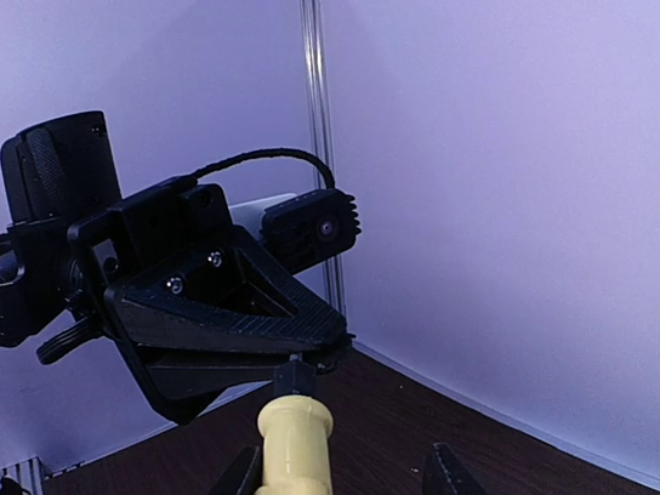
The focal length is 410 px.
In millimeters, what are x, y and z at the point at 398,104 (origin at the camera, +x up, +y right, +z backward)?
(245, 117, -673)

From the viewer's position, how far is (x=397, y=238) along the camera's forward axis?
76.3 cm

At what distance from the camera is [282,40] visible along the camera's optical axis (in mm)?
732

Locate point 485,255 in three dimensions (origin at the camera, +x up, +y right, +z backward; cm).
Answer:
(-1.3, 24.6, -61.8)

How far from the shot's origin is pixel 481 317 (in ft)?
2.149

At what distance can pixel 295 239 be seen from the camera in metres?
0.213

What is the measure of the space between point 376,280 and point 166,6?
65.9 cm

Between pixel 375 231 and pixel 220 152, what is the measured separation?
333 mm

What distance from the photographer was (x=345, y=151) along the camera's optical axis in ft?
2.659

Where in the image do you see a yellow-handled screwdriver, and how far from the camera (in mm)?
[294, 455], 81 mm

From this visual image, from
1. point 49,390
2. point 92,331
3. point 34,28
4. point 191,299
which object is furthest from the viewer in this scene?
point 49,390

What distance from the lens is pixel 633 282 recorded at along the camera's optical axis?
1.430 feet

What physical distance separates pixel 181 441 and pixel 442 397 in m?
0.479

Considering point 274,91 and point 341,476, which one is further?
point 274,91

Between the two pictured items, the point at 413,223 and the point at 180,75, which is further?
the point at 413,223

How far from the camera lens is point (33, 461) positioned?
0.551 meters

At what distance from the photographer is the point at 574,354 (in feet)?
1.725

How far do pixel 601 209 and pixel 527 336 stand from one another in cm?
23.7
